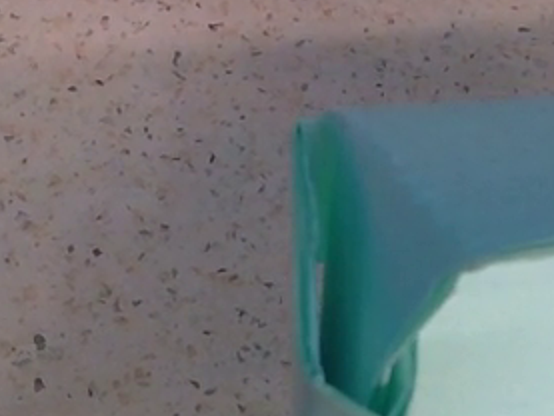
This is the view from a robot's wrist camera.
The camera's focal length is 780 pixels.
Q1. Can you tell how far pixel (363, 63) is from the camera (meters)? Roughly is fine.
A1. approx. 0.27m

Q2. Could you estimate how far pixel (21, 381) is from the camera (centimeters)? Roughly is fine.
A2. approx. 21cm

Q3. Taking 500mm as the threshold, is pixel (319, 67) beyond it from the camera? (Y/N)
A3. N

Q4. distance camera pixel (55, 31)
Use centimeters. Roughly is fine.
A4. approx. 26cm

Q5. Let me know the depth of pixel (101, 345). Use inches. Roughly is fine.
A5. approx. 8in

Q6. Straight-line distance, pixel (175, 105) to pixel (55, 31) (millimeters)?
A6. approx. 49mm

